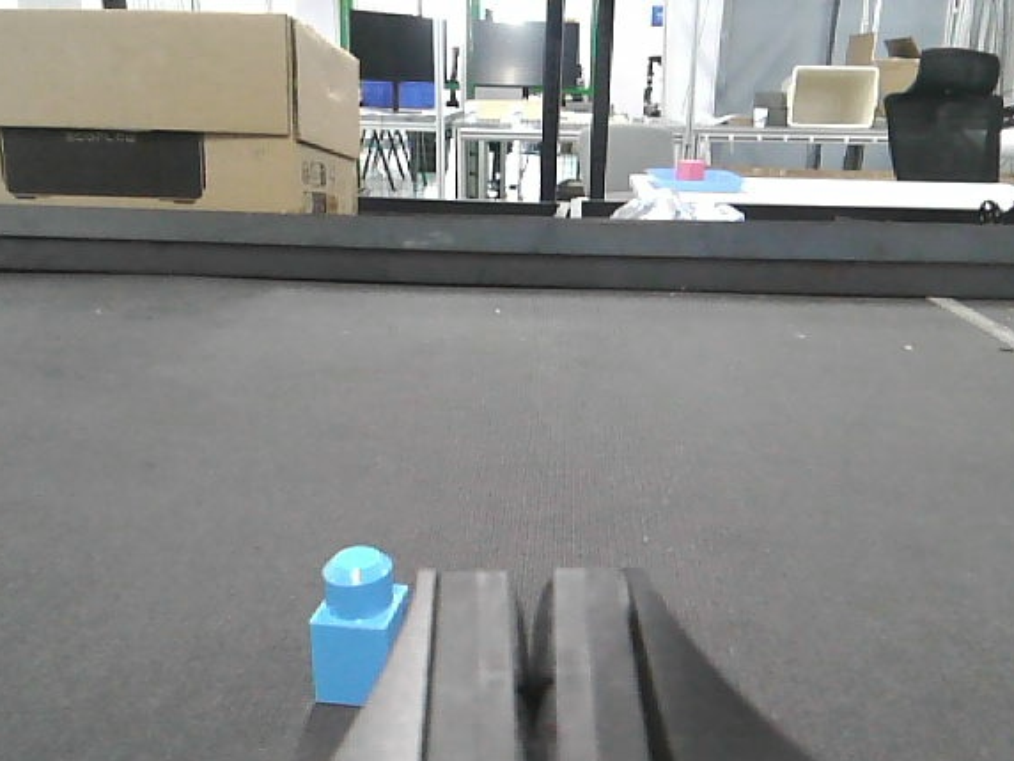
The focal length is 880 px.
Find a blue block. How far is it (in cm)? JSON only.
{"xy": [357, 627], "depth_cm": 33.2}
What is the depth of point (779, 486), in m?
0.533
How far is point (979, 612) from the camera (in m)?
0.408
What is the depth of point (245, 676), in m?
0.363
